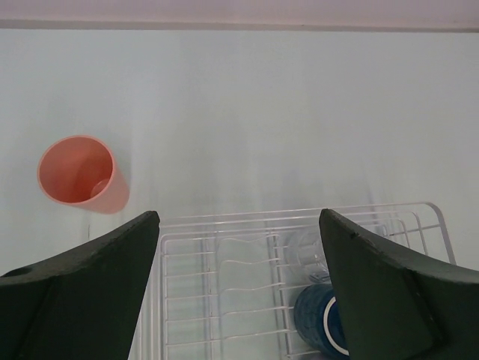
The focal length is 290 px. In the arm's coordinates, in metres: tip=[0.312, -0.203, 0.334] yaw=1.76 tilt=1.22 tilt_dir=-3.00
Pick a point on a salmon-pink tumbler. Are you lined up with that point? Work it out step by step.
Salmon-pink tumbler: at (77, 172)
Going straight down, the gripper lands at: (215, 262)
Gap right in the picture ≈ -0.196 m
Gap up in the picture ≈ 0.114 m
Picture right, in the arm's axes = (cos(yaw), sin(yaw)) = (cos(1.76), sin(1.76)) = (-0.188, 0.982)
Picture up, in the arm's axes = (-sin(yaw), cos(yaw)) = (-0.982, -0.188)
Move = gap right × picture right + gap up × picture up = -0.196 × (-0.188, 0.982) + 0.114 × (-0.982, -0.188) = (-0.075, -0.214) m
New position = tip + move = (0.312, -0.203) + (-0.075, -0.214) = (0.237, -0.417) m
Distance to move = √((-0.075)² + (-0.214)²) = 0.227 m
Lined up (within 0.02 m)? 0.227 ≥ 0.02, so no
